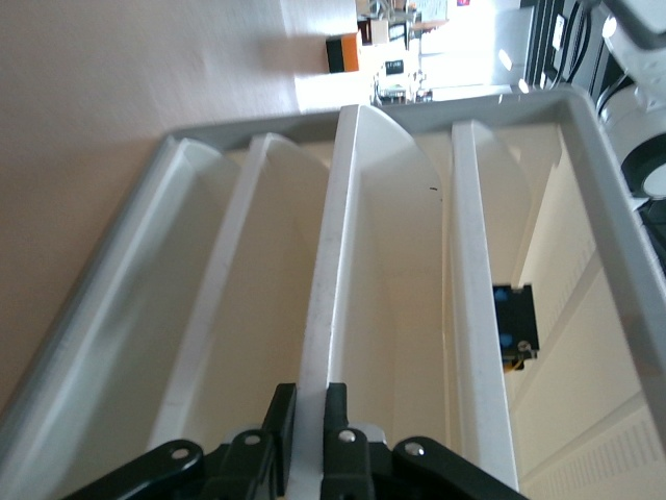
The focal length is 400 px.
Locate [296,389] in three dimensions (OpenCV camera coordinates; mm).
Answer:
(-15, 52, 154)

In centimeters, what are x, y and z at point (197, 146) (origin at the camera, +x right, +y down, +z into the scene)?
(-9.9, -7.7, 28.7)

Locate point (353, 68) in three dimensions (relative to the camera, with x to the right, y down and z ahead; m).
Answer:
(0.035, -0.380, 0.820)

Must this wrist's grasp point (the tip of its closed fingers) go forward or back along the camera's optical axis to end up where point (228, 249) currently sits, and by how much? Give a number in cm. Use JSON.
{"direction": "forward", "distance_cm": 6.1}

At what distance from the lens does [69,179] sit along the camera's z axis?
0.724 feet

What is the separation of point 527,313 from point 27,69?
0.896 ft

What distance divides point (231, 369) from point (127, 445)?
80 mm

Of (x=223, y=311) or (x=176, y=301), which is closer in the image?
(x=223, y=311)

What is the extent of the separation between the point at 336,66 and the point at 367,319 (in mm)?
713

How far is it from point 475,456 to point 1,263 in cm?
22.0

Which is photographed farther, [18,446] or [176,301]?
[176,301]

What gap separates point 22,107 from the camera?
7.70 inches

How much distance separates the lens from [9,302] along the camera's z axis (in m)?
0.188

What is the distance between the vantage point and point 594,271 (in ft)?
0.697

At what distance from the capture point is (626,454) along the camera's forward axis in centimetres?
18.6

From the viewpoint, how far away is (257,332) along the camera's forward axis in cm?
24.1

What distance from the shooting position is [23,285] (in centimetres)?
19.4

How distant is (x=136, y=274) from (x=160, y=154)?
0.096m

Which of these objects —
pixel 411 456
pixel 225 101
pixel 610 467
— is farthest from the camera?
pixel 225 101

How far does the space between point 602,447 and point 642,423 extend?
52 mm

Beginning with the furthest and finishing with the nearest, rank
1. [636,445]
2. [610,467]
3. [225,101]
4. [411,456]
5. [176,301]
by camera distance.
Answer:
[225,101], [176,301], [610,467], [636,445], [411,456]

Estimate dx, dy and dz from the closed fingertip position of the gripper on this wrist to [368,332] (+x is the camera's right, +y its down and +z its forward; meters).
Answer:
(0.030, -0.015, 0.080)

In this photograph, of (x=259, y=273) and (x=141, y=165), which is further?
(x=141, y=165)

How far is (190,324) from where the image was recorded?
0.657 ft

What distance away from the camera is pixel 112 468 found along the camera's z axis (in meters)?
0.215

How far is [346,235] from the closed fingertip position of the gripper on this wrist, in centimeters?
7.7

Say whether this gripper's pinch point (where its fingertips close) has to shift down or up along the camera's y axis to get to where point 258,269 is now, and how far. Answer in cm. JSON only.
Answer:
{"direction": "up", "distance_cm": 5.3}
